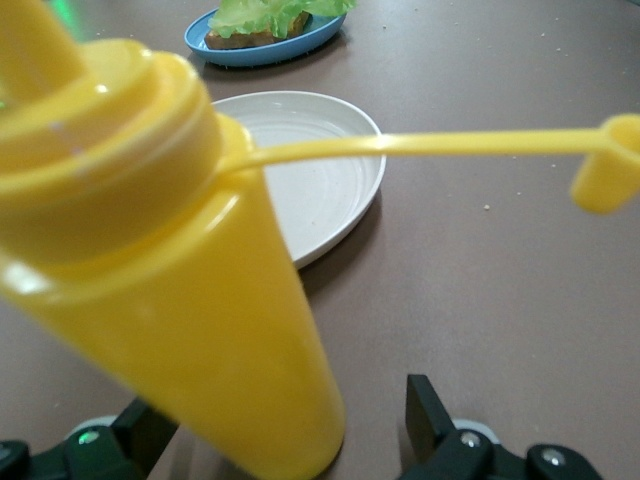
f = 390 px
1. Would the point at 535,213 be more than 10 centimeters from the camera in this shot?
yes
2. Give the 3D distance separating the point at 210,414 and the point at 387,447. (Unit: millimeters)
95 millimeters
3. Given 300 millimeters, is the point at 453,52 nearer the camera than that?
no
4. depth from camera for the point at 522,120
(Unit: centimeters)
28.8 centimeters
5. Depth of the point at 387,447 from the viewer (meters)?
0.154 meters
